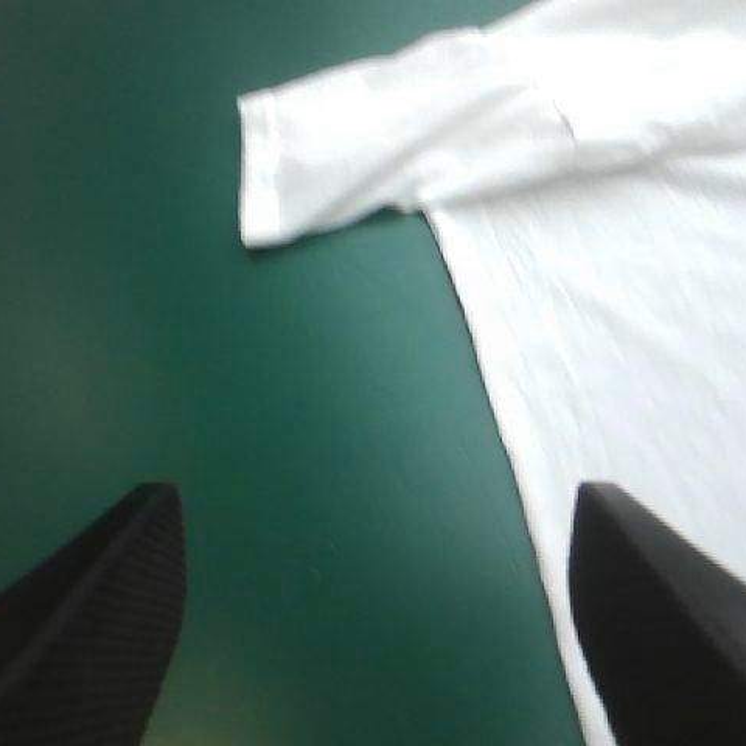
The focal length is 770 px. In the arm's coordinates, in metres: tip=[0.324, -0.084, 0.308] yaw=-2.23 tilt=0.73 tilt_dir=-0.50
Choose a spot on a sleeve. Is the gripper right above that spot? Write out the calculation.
Sleeve: at (569, 86)
Where the gripper would land: (459, 591)
Error right in the image ≈ 0.075 m
Error up in the image ≈ 0.258 m
Image right, in the arm's axes = (cos(yaw), sin(yaw)) = (cos(-2.23), sin(-2.23)) = (-0.612, -0.790)
Image up, in the arm's axes = (-sin(yaw), cos(yaw)) = (0.790, -0.612)
Move = error right × image right + error up × image up = 0.075 × (-0.612, -0.790) + 0.258 × (0.790, -0.612) = (0.158, -0.217) m
Goal = tip + move = (0.324, -0.084) + (0.158, -0.217) = (0.482, -0.301) m
Distance to move = √(0.158² + (-0.217)²) = 0.268 m
Lined up (within 0.02 m)? 0.268 ≥ 0.02, so no
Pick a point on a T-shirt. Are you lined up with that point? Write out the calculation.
T-shirt: at (641, 177)
Where the gripper would land: (459, 591)
Error right in the image ≈ 0.104 m
Error up in the image ≈ 0.197 m
Image right, in the arm's axes = (cos(yaw), sin(yaw)) = (cos(-2.23), sin(-2.23)) = (-0.612, -0.790)
Image up, in the arm's axes = (-sin(yaw), cos(yaw)) = (0.790, -0.612)
Move = error right × image right + error up × image up = 0.104 × (-0.612, -0.790) + 0.197 × (0.790, -0.612) = (0.092, -0.203) m
Goal = tip + move = (0.324, -0.084) + (0.092, -0.203) = (0.416, -0.287) m
Distance to move = √(0.092² + (-0.203)²) = 0.223 m
Lined up (within 0.02 m)? 0.223 ≥ 0.02, so no
